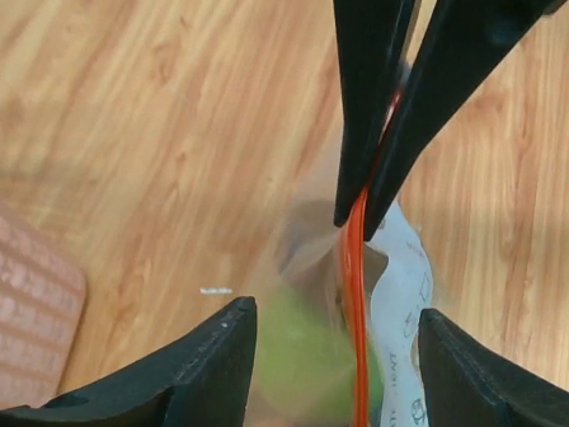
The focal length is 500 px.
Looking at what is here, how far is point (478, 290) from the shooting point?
0.36m

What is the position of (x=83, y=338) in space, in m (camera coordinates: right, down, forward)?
(-0.161, 0.101, 0.409)

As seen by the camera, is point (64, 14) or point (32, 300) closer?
point (32, 300)

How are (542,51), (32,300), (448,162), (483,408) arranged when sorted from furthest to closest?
(542,51) > (448,162) > (32,300) > (483,408)

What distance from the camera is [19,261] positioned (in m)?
0.33

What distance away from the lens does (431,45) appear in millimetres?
102

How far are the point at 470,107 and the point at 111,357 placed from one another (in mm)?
371

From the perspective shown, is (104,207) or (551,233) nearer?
(551,233)

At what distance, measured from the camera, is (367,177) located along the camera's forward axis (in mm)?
136

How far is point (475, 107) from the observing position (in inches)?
17.25

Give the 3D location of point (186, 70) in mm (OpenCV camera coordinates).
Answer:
(-97, -142, 520)

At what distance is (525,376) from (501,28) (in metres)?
0.07

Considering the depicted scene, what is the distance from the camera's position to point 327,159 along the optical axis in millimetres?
441

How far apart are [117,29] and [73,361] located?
0.35 metres

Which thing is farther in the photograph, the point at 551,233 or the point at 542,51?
the point at 542,51

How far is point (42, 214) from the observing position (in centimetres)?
47.1

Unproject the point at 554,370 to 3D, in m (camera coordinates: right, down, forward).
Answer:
(0.192, 0.111, 0.327)

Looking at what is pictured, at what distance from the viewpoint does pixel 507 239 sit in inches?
14.86

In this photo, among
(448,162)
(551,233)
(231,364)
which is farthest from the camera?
(448,162)

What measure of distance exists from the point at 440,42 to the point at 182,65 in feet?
1.50

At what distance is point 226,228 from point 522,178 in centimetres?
25.3

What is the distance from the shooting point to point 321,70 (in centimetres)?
48.9

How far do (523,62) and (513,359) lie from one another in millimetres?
277
